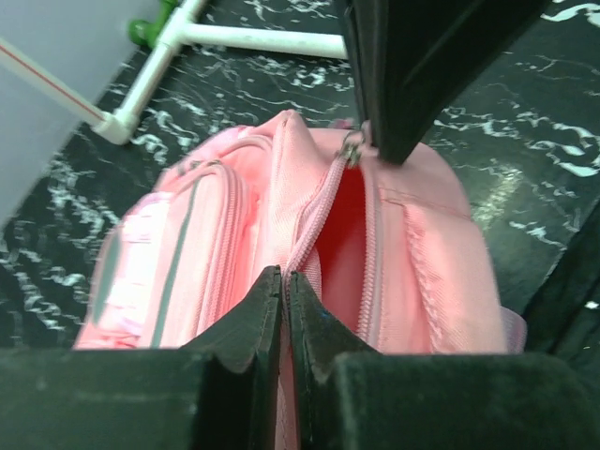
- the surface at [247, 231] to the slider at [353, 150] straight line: 60 mm
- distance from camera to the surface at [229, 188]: 190 mm
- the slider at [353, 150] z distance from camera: 168 mm
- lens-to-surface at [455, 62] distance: 142 mm
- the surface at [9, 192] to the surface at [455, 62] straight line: 742 mm
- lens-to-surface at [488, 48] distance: 138 mm
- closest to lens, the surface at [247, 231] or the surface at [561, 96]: the surface at [247, 231]
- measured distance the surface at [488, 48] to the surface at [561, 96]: 292 mm
